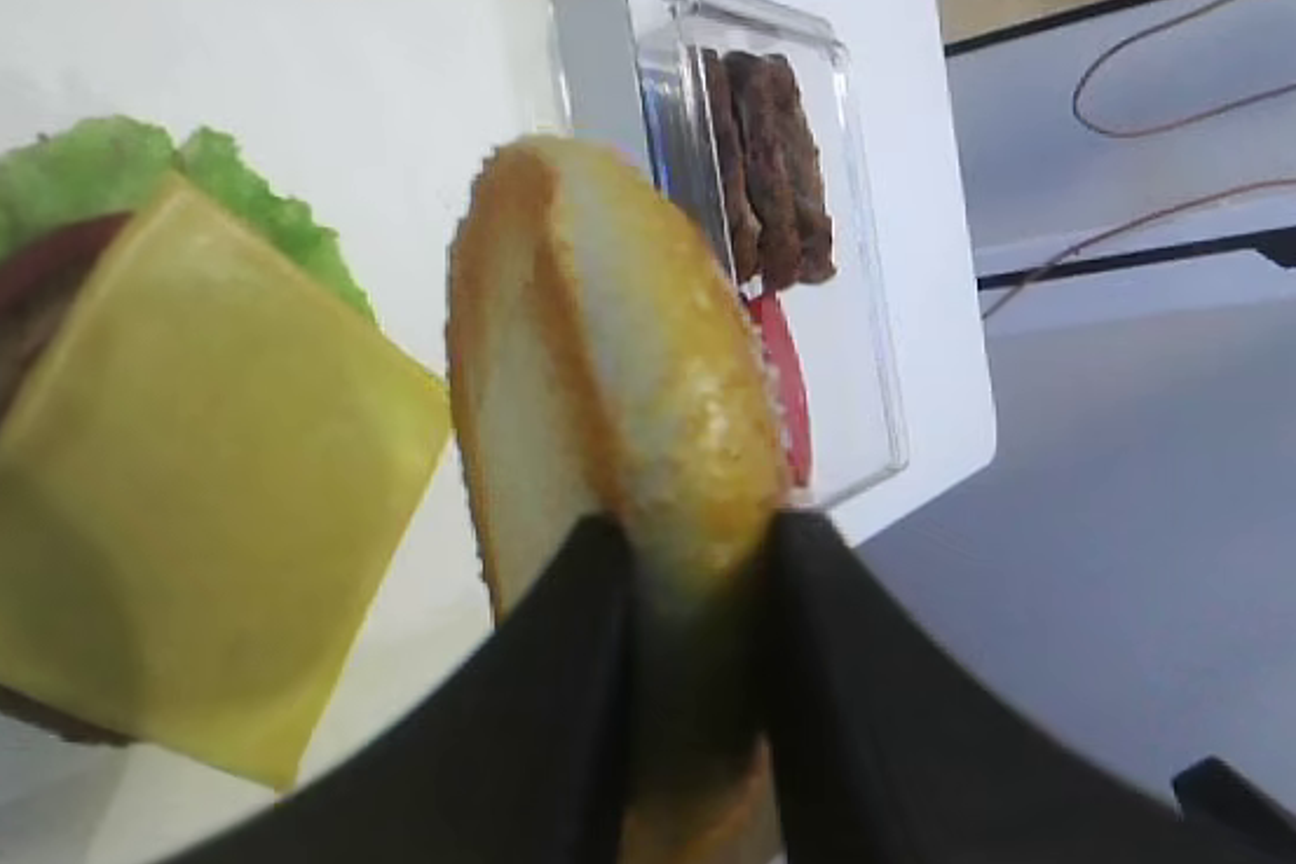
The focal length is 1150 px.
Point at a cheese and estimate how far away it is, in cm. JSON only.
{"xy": [167, 539], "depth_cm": 20.5}
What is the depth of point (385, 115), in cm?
32.8
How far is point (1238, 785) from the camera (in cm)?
43.6
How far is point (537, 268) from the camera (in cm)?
11.9
